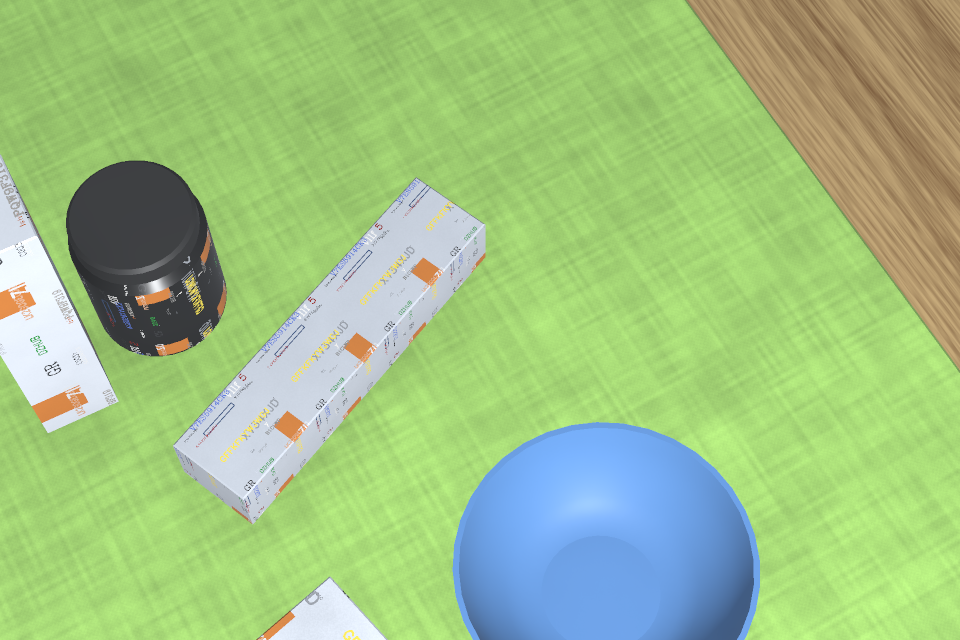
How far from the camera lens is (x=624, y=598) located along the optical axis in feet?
2.971

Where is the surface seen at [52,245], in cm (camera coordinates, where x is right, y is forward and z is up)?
(-23.8, 99.7, 4.1)

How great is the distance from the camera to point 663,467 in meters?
0.904

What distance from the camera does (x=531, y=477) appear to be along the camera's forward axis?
90.6 cm

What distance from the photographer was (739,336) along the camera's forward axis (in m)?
0.971

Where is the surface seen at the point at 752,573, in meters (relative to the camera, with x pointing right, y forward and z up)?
(0.131, 0.864, -0.122)

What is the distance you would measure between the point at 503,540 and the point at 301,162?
257 millimetres

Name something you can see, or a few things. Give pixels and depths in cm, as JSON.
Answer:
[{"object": "jar", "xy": [146, 257], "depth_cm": 88.1}]

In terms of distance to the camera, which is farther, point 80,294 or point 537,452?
point 80,294

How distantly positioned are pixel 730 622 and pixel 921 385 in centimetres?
18.3

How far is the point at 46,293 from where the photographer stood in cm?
82.9

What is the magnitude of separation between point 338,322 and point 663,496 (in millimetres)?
190

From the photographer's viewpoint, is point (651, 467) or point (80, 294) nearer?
point (651, 467)

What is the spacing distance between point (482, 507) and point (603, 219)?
200 mm

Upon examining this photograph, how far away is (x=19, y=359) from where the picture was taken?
86.9cm

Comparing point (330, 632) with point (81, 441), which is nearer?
point (330, 632)

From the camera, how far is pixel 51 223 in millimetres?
1003

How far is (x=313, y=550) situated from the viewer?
0.921 metres
